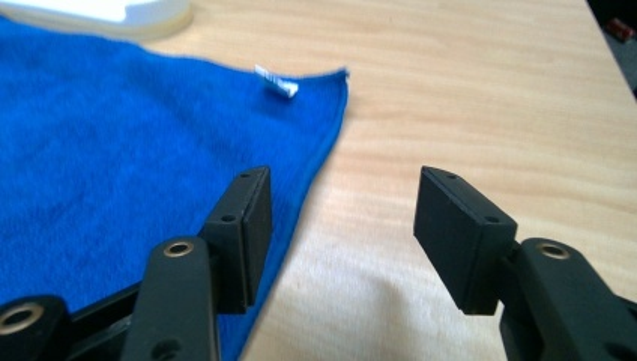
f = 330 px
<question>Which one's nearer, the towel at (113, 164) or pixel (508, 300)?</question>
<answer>Pixel (508, 300).</answer>
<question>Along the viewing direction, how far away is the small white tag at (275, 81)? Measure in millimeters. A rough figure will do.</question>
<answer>186mm.</answer>
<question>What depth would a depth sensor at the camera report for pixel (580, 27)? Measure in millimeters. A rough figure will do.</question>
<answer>252mm.</answer>
